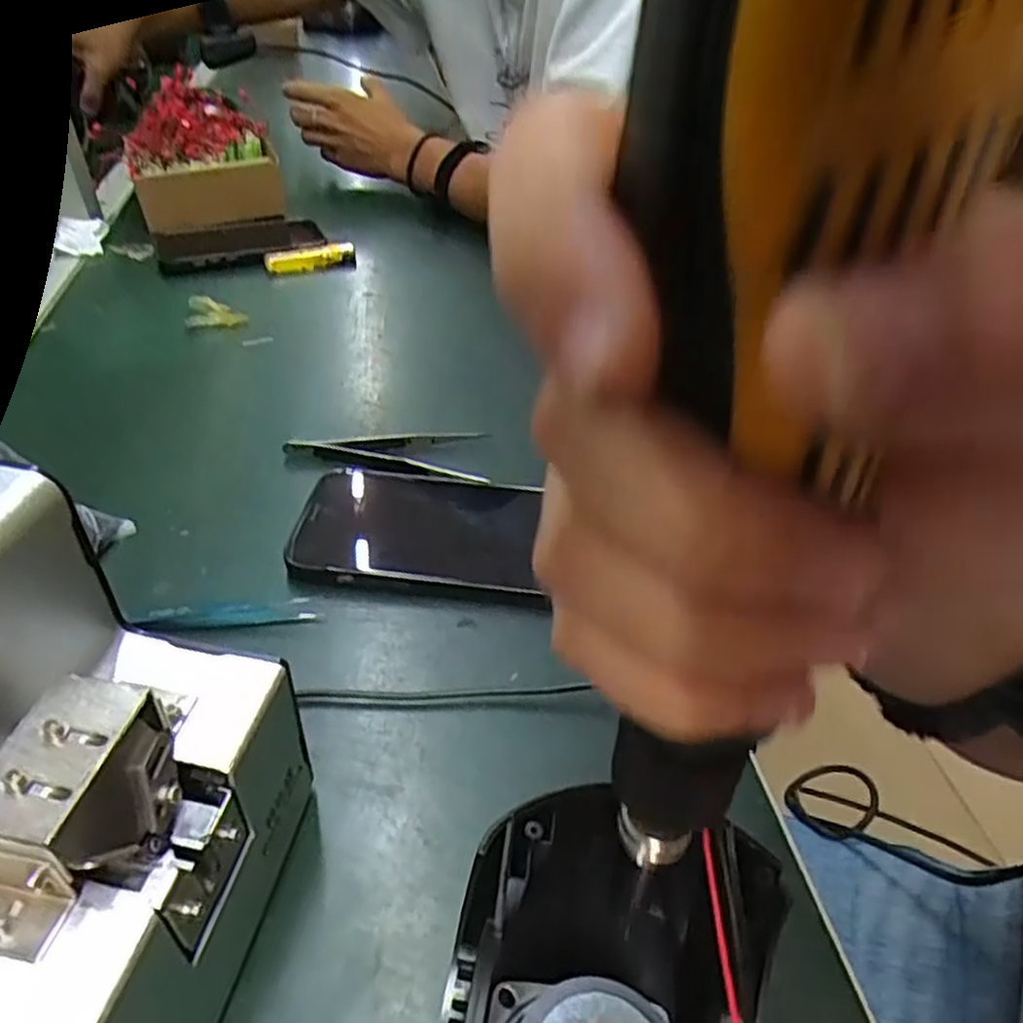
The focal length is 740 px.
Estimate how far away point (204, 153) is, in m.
0.716
